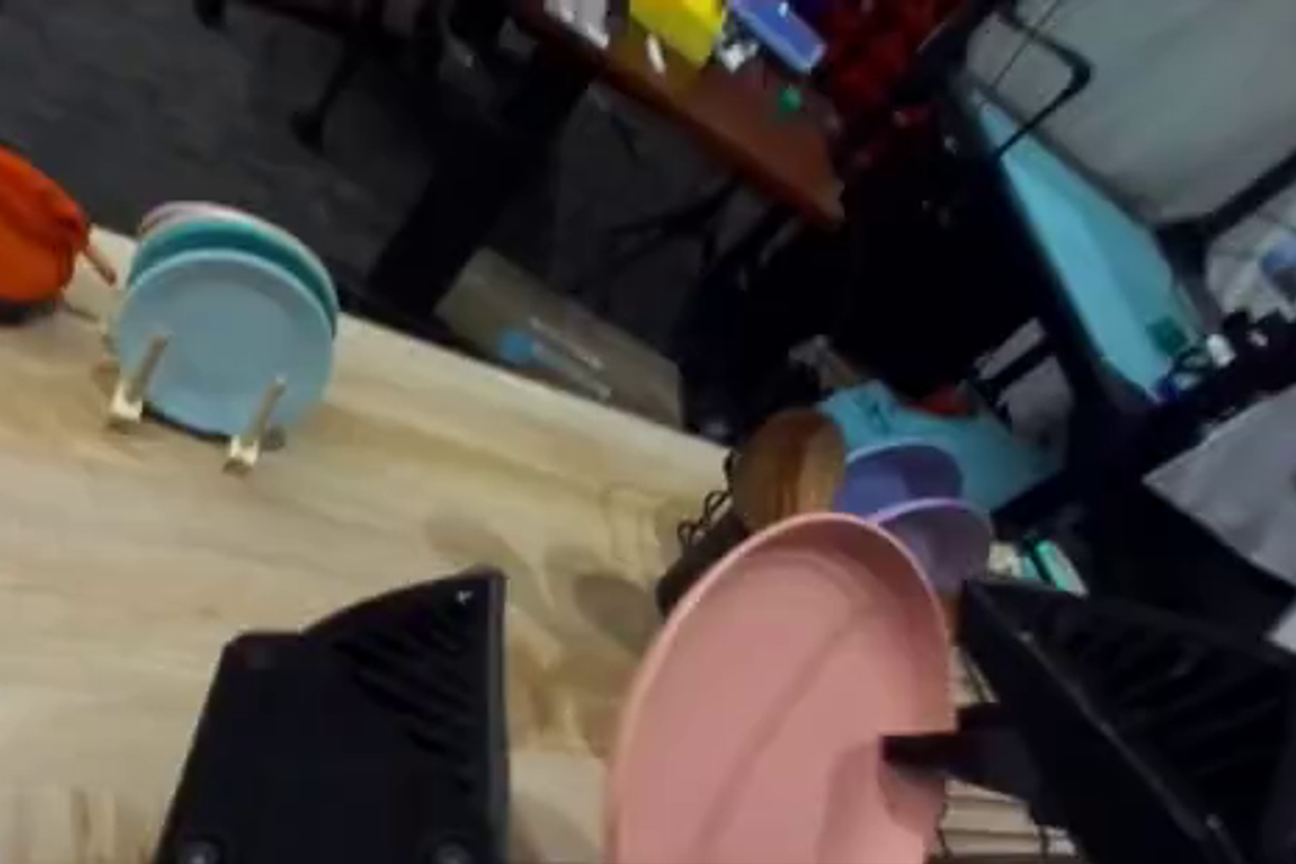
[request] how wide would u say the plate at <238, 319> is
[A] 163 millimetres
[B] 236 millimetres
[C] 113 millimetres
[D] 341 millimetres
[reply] C
